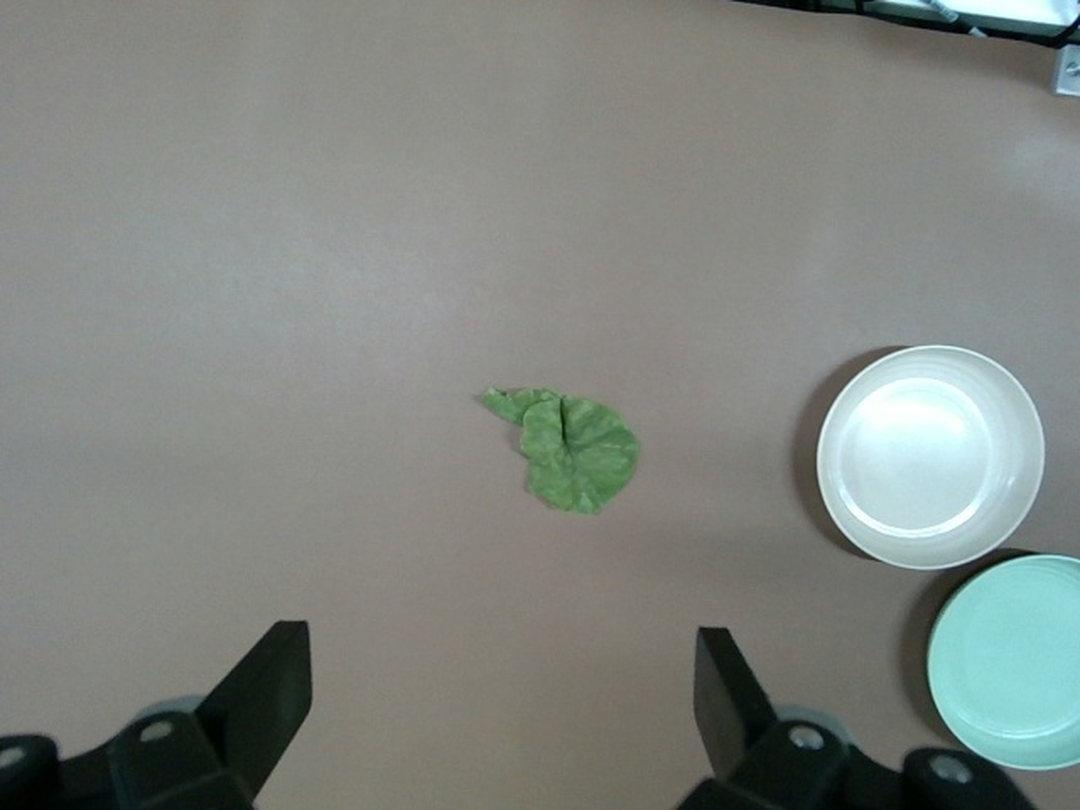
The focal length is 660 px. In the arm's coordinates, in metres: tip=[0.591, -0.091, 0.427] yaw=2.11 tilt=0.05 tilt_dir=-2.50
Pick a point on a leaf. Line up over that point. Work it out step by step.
Leaf: at (579, 446)
Going straight down, the gripper lands at: (537, 464)
Offset right in the image: about 0.038 m
Offset up in the image: about 0.016 m
Image right, in the arm's axes = (cos(yaw), sin(yaw)) = (cos(2.11), sin(2.11)) = (-0.513, 0.858)
Image up, in the arm's axes = (-sin(yaw), cos(yaw)) = (-0.858, -0.513)
Move = offset right * image right + offset up * image up = 0.038 * (-0.513, 0.858) + 0.016 * (-0.858, -0.513) = (-0.033, 0.024) m
Target = tip + move = (0.591, -0.091) + (-0.033, 0.024) = (0.558, -0.067) m
Length of the move = sqrt((-0.033)^2 + 0.024^2) = 0.041 m
Lined up to begin with (within 0.02 m)? 0.041 >= 0.02, so no
